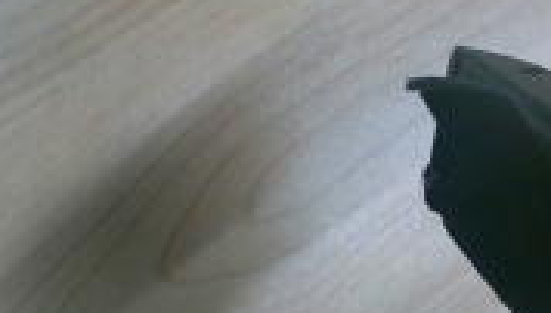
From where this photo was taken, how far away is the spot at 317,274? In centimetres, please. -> 14.6 centimeters, roughly.
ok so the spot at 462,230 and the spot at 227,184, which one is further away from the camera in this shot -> That's the spot at 227,184.
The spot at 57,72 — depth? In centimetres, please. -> The depth is 13.3 centimeters.
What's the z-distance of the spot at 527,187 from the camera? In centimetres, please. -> 9.0 centimeters from the camera.
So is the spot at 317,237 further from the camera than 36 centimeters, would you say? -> nope
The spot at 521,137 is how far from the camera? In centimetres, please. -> It's about 9.0 centimeters away.
